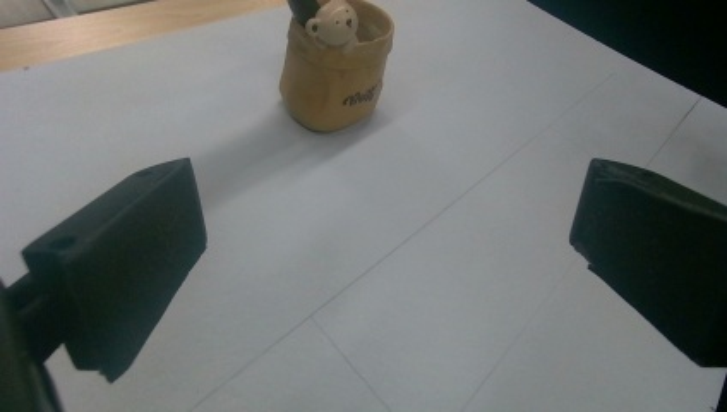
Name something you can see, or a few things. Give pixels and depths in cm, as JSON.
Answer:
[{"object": "small tan pouch-shaped holder", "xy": [335, 72], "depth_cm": 26.2}]

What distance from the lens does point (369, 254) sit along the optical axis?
24.7 cm

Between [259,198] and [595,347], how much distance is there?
0.242 m

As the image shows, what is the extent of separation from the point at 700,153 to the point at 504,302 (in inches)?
12.88

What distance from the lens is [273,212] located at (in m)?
0.254

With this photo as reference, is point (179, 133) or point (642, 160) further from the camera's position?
point (642, 160)

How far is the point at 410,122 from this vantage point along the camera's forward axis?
1.101 feet

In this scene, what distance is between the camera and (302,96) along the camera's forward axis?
284mm

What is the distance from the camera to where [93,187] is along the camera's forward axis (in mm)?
239

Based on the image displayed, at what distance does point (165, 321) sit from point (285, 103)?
7.27 inches

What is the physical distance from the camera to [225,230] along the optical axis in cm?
23.9

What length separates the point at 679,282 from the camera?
0.065 metres

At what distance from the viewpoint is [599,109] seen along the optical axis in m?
0.409

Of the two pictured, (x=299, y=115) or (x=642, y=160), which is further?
(x=642, y=160)

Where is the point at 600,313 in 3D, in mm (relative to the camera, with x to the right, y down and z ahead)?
(162, 73, 253)

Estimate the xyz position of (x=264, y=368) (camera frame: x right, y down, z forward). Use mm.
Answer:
(-52, 85, 194)

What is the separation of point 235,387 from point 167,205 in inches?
5.81

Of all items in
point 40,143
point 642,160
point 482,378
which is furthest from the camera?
point 642,160
